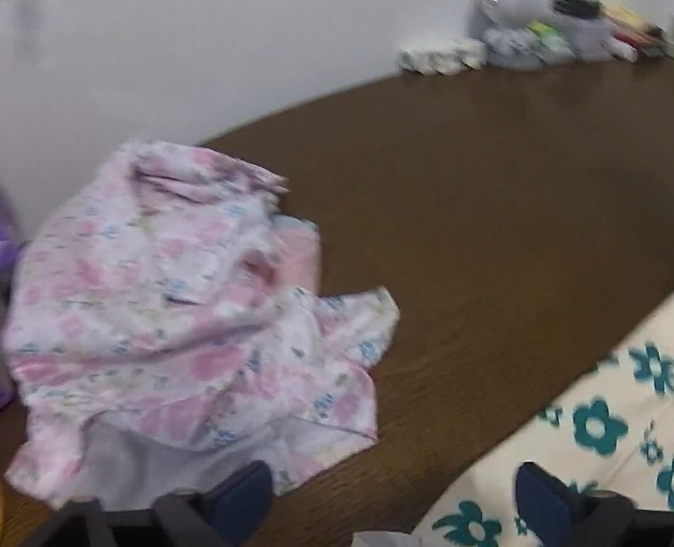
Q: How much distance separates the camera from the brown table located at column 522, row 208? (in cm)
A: Roughly 32.4 centimeters.
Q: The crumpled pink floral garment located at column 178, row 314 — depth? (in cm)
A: Roughly 21.1 centimeters.
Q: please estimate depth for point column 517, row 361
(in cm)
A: Roughly 23.1 centimeters.
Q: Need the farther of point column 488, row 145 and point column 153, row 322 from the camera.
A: Point column 488, row 145.
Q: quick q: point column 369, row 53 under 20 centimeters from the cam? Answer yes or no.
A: No.
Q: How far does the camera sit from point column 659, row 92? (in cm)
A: Roughly 50.5 centimeters.
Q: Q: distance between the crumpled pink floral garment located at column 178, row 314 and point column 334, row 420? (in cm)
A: Roughly 8.9 centimeters.
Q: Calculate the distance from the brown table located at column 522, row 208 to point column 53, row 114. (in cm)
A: Roughly 44.2 centimeters.
